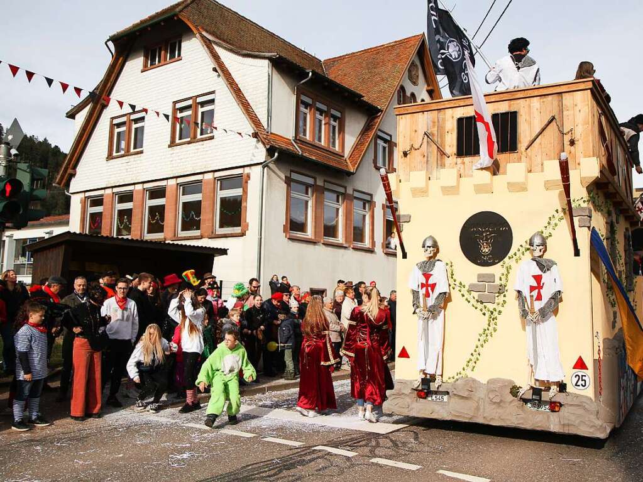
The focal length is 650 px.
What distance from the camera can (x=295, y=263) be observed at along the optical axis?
1988cm

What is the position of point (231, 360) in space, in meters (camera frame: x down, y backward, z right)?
(1.60, -8.76, -1.21)

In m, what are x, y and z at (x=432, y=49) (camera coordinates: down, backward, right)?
(-3.39, -11.56, 1.96)

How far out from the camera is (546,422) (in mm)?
7426

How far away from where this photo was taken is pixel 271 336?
13133 mm

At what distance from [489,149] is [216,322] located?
18.4 feet

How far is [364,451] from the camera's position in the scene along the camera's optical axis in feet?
23.5

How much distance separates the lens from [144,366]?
9141 millimetres

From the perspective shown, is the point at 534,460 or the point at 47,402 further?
the point at 47,402

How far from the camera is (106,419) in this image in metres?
8.70

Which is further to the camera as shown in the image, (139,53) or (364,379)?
(139,53)

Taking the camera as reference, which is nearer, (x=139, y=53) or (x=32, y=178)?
(x=32, y=178)

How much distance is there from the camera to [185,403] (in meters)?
9.61

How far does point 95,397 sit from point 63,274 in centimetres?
680

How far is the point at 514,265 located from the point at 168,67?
16877 millimetres

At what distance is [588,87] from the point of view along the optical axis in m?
7.79

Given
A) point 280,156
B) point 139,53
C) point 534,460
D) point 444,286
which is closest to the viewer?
point 534,460

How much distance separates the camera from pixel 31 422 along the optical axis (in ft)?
26.9

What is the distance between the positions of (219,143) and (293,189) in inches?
106

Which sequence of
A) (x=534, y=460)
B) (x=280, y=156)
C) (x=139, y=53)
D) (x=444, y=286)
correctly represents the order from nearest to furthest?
(x=534, y=460)
(x=444, y=286)
(x=280, y=156)
(x=139, y=53)

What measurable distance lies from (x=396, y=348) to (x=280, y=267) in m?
10.9

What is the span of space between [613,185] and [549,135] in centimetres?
110

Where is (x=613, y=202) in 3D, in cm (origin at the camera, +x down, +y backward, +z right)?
(-54, -898, 402)
